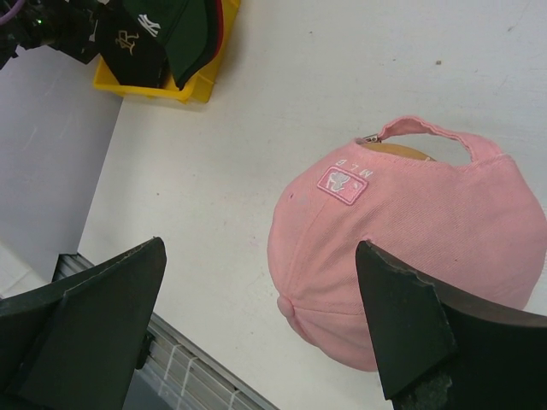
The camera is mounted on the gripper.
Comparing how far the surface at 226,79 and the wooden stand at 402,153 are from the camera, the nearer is the wooden stand at 402,153.
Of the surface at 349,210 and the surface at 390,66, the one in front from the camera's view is the surface at 349,210.
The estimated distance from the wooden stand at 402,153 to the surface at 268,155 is 351 mm.
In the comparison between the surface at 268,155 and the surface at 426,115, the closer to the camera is the surface at 426,115.
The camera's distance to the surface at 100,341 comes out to 95 mm.
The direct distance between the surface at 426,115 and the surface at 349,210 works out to 280 mm.
